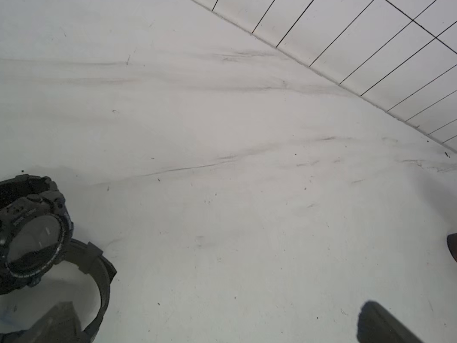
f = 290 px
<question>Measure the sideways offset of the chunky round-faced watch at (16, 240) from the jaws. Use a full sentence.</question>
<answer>The left/right gap between the gripper fingers and the chunky round-faced watch at (16, 240) measures 10.7cm left.</answer>
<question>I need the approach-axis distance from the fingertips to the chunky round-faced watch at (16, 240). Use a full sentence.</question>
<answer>Projected onto the approach axis, the distance from the fingertips to the chunky round-faced watch at (16, 240) comes to 5.9cm.</answer>
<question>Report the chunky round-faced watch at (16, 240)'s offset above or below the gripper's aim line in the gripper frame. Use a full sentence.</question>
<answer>The gripper's vertical error to the chunky round-faced watch at (16, 240), expressed in its own frame, is 2.5cm down.</answer>
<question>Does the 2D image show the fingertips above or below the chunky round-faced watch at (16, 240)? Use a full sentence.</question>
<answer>The fingertips appear below the chunky round-faced watch at (16, 240) in the 2D image.</answer>
